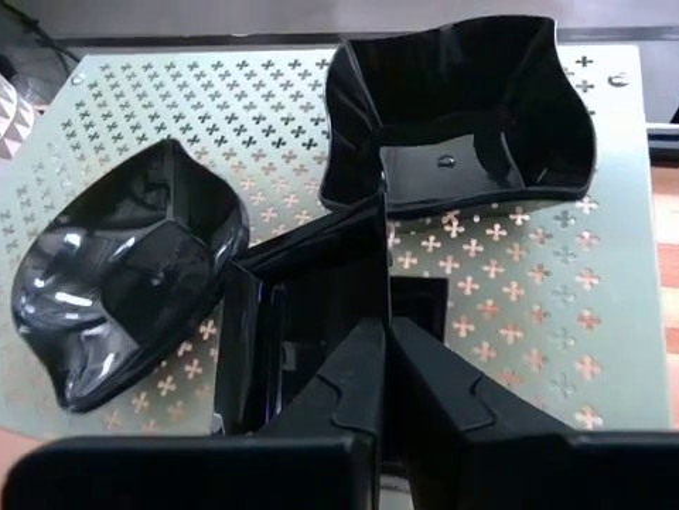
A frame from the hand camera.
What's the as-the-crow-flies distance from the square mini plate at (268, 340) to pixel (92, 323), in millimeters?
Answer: approximately 71 millimeters
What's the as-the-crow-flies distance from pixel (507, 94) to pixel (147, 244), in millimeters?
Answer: approximately 157 millimeters
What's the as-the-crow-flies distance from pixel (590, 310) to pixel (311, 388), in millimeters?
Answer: approximately 122 millimeters
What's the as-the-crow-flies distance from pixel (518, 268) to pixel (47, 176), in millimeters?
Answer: approximately 238 millimeters
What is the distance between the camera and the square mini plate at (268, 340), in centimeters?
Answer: approximately 13.5 centimeters
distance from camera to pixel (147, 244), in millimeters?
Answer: approximately 178 millimeters
